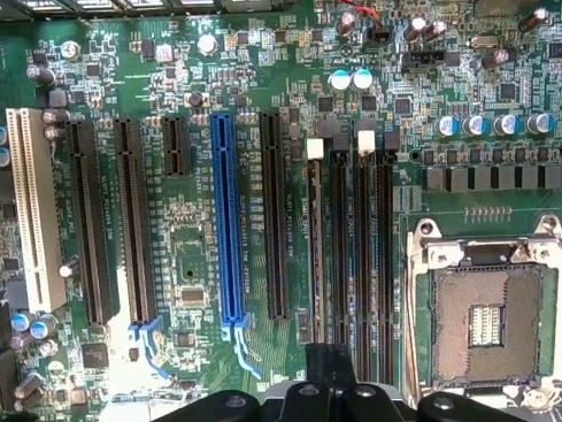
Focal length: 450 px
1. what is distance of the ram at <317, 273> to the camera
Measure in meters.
0.204m
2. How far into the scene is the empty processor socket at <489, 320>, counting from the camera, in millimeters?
206mm
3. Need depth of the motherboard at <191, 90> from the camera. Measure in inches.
7.8in
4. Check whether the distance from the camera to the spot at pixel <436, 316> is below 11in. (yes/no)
yes
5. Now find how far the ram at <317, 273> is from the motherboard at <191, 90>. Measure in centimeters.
9.8cm
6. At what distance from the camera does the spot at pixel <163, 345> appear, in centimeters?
21.2cm
